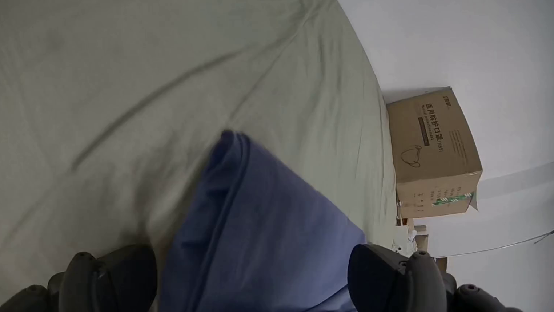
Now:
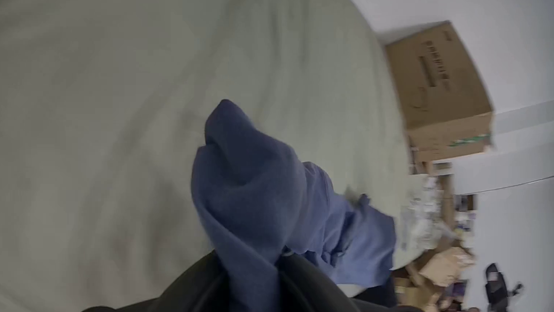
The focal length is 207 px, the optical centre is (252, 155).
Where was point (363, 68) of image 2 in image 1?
[373, 116]
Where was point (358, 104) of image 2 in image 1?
[370, 145]
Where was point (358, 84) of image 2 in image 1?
[370, 128]
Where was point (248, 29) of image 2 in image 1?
[306, 43]
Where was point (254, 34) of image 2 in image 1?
[309, 48]
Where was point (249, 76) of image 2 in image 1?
[305, 81]
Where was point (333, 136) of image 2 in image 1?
[354, 164]
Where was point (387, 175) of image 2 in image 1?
[383, 219]
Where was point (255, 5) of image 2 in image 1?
[309, 27]
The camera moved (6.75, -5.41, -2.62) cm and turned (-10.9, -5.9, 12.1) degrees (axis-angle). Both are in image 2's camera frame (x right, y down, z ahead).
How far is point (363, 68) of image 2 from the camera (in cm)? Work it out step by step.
Same point in image 1: (373, 116)
Lens distortion: too large to triangulate
Estimated depth ≈ 53.7 cm
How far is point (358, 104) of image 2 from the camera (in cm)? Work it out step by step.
Same point in image 1: (370, 145)
Lens distortion: too large to triangulate
Estimated depth ≈ 43.5 cm
